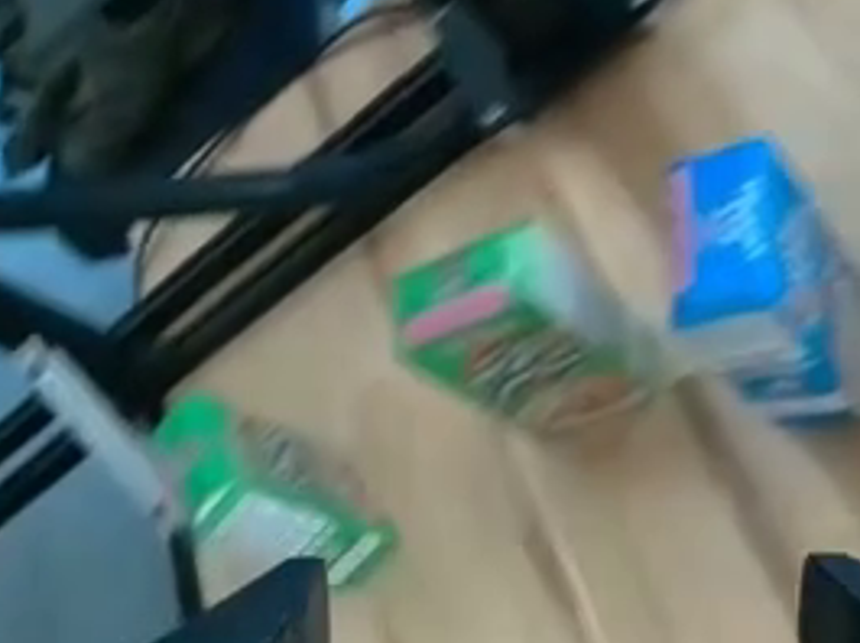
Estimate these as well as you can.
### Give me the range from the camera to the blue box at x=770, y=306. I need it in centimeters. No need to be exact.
37

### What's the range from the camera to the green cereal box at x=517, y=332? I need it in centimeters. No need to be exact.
46

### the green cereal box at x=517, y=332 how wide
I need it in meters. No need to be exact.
0.08

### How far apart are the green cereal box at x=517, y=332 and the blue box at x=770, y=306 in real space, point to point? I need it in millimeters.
121

